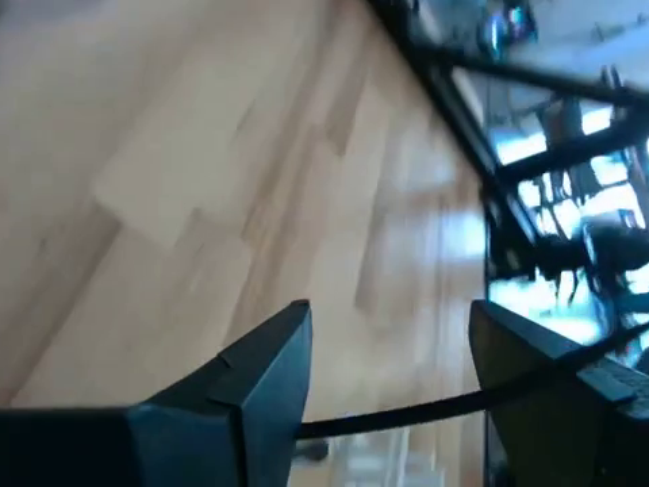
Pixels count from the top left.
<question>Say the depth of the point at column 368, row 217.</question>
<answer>Maybe 35.8 cm.</answer>
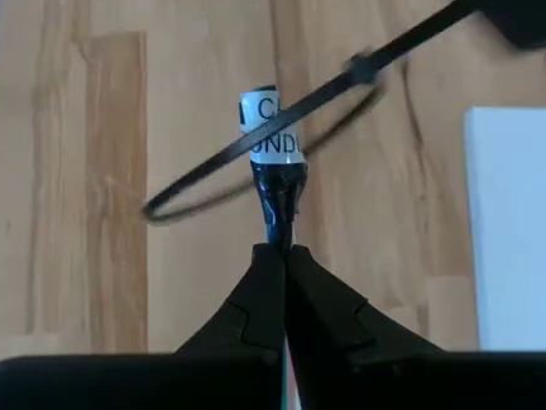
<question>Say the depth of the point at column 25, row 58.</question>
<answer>Maybe 22.3 cm.</answer>
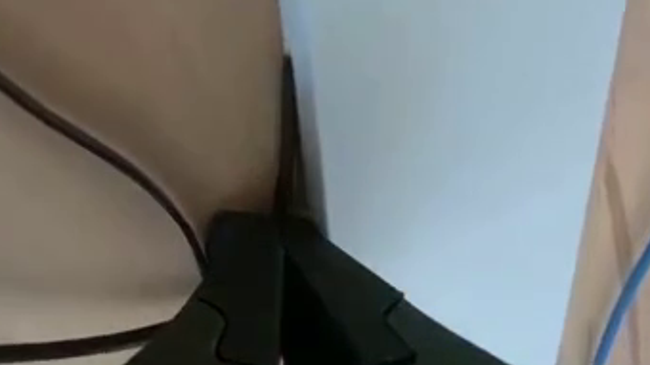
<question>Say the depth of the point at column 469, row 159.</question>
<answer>Maybe 11.5 cm.</answer>
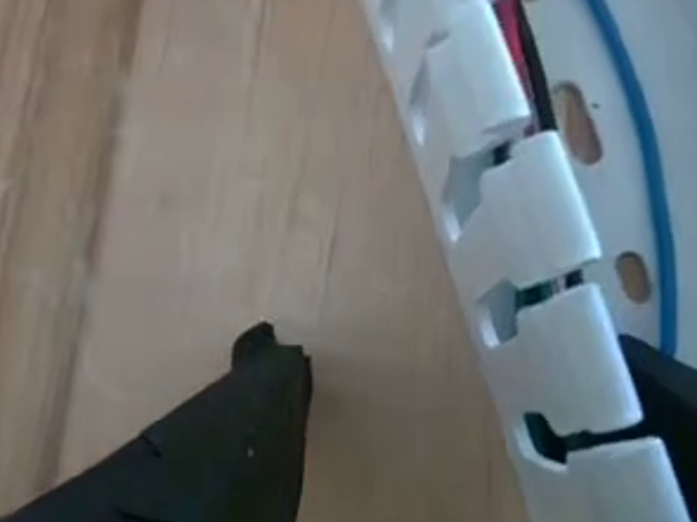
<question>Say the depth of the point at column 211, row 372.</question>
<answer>Maybe 11.2 cm.</answer>
